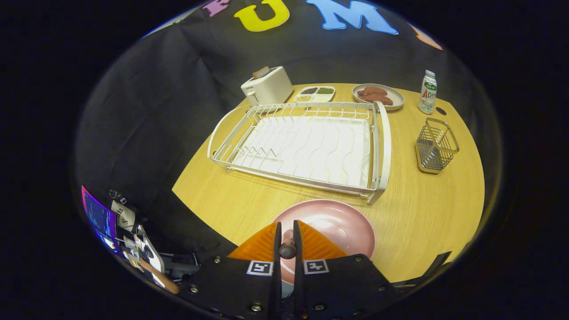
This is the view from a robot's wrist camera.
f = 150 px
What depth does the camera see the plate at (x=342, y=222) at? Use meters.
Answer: 0.229 meters
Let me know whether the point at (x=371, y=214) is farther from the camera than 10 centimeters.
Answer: yes
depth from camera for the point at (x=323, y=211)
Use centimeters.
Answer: 25.3 centimeters
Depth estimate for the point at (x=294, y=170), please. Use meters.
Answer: 0.330 meters
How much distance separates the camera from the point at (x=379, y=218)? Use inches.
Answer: 8.4 inches
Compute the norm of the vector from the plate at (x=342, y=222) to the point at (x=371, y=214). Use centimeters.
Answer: 5.7 centimeters
